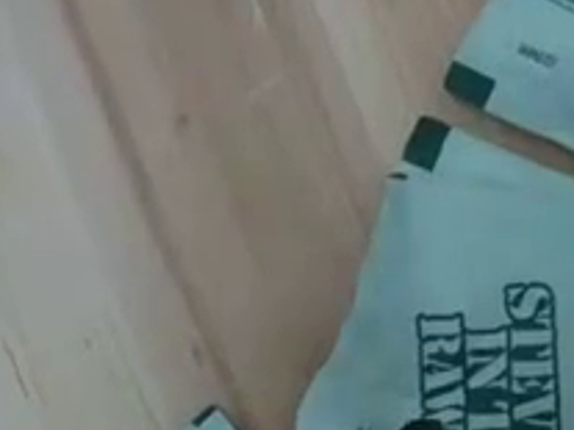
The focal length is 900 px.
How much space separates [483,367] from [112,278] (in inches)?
2.23

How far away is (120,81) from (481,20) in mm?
53

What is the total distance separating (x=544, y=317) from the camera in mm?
110

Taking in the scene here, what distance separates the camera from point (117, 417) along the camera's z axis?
0.445 feet

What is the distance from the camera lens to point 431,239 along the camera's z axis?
116mm

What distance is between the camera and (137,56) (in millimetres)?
138

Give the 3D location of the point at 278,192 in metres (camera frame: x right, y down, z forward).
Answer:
(-0.001, -0.003, 0.130)

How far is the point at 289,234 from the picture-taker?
12.9 cm

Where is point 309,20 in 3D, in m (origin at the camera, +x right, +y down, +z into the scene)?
(0.004, -0.027, 0.131)

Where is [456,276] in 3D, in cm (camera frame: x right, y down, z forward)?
(2.2, 0.8, 11.4)

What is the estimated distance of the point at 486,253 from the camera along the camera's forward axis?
113mm

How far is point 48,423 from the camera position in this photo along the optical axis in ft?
0.455

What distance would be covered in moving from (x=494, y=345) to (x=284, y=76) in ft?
0.159

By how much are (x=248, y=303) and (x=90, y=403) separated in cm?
2.8

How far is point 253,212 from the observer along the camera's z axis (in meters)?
0.131

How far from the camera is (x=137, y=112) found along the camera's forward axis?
13.8 cm

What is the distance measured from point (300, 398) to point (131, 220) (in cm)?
3.6

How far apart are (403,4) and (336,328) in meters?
0.046
